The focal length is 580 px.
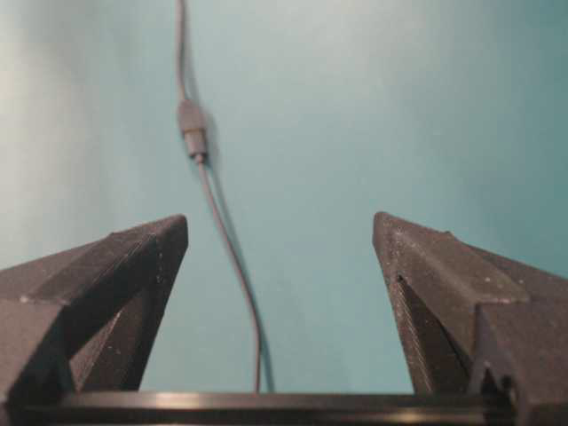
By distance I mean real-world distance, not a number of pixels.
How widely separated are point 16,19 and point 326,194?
38.8cm

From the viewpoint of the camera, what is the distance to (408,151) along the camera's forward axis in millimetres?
382

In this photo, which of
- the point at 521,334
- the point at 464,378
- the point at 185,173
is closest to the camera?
the point at 521,334

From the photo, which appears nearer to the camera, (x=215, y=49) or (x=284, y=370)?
(x=284, y=370)

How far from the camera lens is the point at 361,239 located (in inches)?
13.84

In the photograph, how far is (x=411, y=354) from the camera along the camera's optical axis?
0.125m

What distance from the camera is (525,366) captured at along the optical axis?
7.7 centimetres

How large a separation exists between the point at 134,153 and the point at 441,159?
8.80 inches

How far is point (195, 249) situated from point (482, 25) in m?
0.268

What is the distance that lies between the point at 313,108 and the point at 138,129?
138 mm

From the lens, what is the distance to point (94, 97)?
1.575ft

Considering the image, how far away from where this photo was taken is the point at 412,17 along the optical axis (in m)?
0.448

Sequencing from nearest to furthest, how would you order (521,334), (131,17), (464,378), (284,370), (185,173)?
(521,334) → (464,378) → (284,370) → (185,173) → (131,17)

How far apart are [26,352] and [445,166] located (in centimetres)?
32.7

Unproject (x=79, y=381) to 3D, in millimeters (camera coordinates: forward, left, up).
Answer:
(117, 41, -32)

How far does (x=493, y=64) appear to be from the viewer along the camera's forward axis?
40.7cm

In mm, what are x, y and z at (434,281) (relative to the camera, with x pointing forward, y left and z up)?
(106, -28, -11)

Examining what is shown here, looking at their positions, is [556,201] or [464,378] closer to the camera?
[464,378]

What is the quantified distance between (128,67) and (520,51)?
1.016 feet

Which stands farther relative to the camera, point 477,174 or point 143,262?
point 477,174

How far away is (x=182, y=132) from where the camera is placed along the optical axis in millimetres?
431

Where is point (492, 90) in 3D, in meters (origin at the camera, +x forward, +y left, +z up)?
(0.395, -0.145, 0.090)

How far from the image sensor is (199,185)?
405 mm
